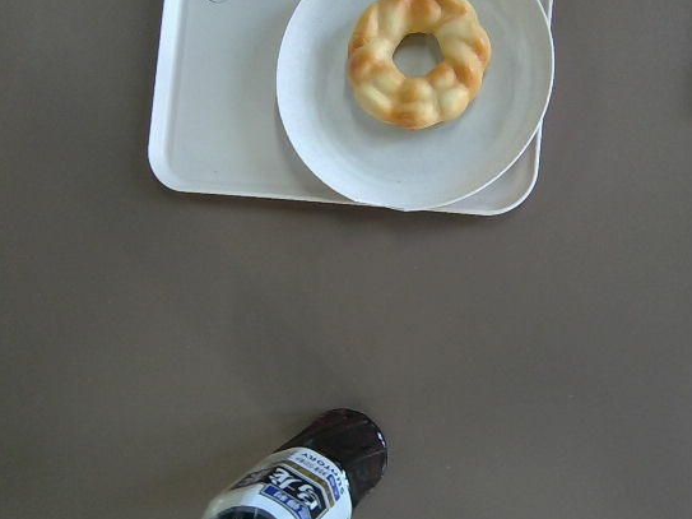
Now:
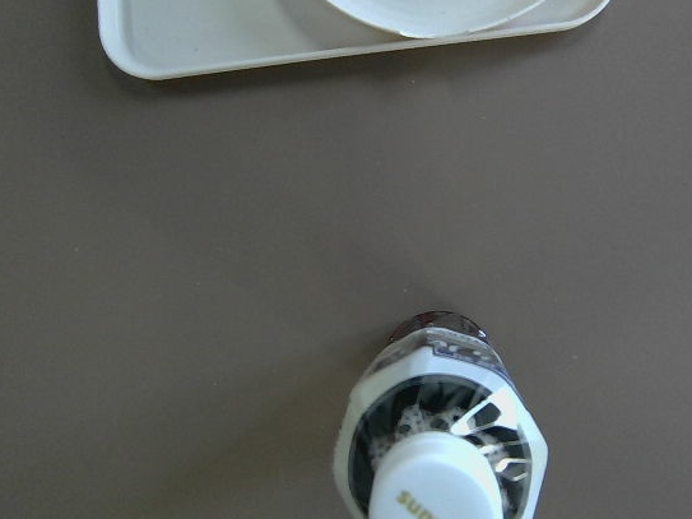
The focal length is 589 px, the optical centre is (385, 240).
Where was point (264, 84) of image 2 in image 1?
[260, 208]
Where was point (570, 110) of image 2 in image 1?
[482, 276]
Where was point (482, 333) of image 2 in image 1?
[379, 435]
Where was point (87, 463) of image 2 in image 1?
[90, 459]
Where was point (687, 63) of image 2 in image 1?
[581, 257]
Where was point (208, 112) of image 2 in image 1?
[216, 221]
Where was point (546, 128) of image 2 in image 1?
[461, 286]
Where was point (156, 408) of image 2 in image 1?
[143, 432]
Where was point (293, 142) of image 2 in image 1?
[273, 256]
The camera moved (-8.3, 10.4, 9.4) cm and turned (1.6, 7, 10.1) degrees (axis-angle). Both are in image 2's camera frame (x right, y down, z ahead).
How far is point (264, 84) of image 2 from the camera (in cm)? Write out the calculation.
Match in image 1: (260, 208)
Lens distortion: small
Without the rotation = (260, 208) rotated by (-1.6, -7, -10.1) degrees = (180, 253)
Disparity in y = 253 - 84 = 169 px
Pixels from centre = 253 - 240 = 13 px
Depth = (focal length * move down - pixels from centre * move ahead) / disparity = (589 * 10.4 - 13 * 9.4) / 169 = (6125.6 - 122.2) / 169 = 6003.4 / 169 = 35.5 cm
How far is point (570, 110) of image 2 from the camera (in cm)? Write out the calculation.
Match in image 1: (482, 276)
Lens distortion: small
Without the rotation = (482, 276) rotated by (-1.6, -7, -10.1) degrees = (416, 281)
Disparity in y = 281 - 110 = 171 px
Pixels from centre = 281 - 240 = 41 px
Depth = (focal length * move down - pixels from centre * move ahead) / disparity = (589 * 10.4 - 41 * 9.4) / 171 = (6125.6 - 385.4) / 171 = 5740.2 / 171 = 33.6 cm
